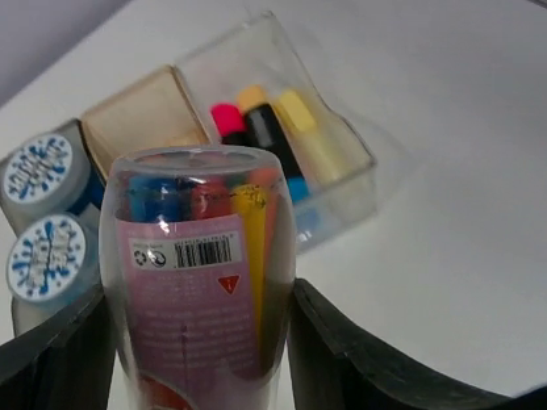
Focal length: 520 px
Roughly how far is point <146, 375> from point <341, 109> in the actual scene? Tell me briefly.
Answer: It comes to 12.7in.
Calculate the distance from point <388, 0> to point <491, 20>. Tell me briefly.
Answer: Looks like 3.3in.
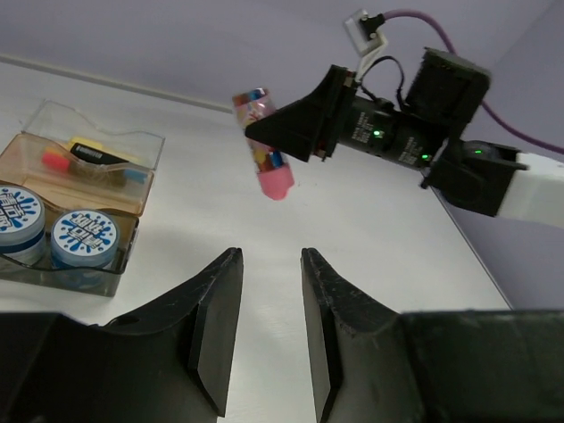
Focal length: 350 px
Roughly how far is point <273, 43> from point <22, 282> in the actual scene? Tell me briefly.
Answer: It comes to 22.5in.
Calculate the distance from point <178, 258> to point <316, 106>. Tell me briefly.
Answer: Looks like 10.9in.
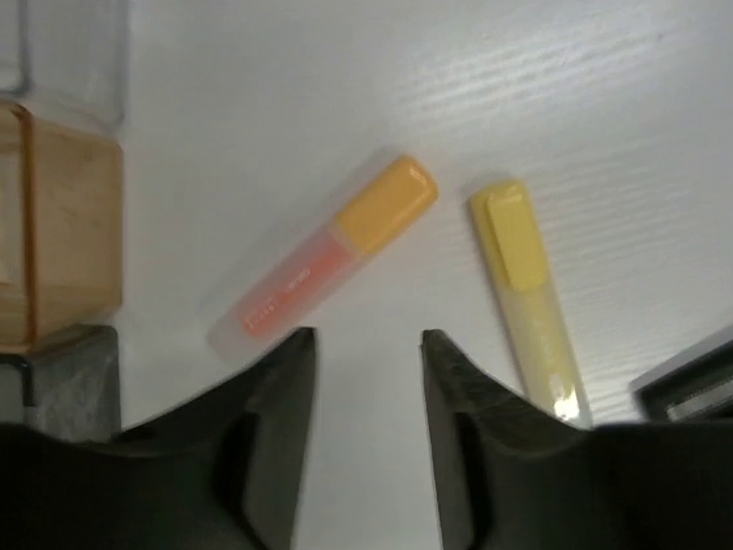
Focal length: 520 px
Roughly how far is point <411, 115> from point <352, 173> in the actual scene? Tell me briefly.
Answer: It comes to 1.4in.
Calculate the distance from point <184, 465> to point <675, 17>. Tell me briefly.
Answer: Looks like 9.7in.
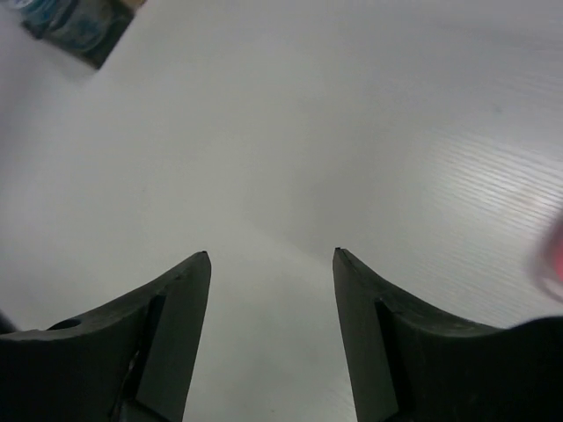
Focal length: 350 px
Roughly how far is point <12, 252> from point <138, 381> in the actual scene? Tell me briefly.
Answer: It comes to 15.2in.
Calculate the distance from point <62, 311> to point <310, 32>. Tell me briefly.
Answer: Looks like 13.4in.
